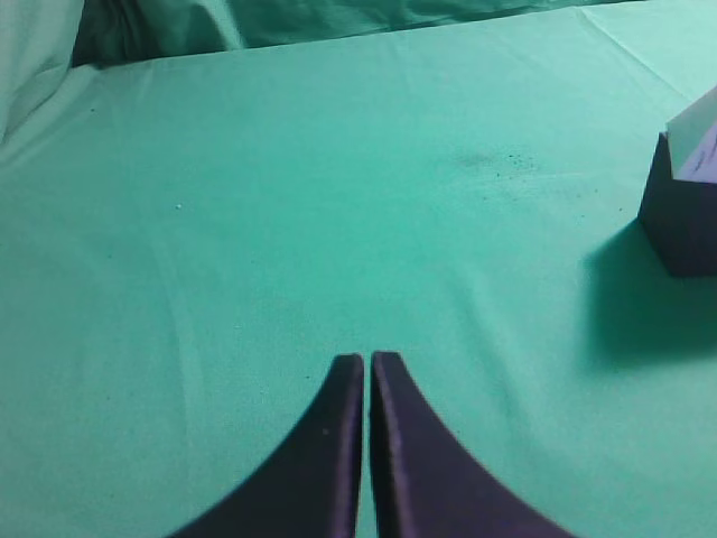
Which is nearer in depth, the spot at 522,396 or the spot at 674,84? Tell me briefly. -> The spot at 522,396 is nearer.
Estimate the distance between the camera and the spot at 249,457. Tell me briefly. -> Estimated at 10.4 in.
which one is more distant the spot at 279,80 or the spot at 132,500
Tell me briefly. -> That would be the spot at 279,80.
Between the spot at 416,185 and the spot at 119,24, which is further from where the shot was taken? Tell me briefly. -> That would be the spot at 119,24.
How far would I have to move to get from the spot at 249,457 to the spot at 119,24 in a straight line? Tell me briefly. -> About 22.9 in, straight-line.
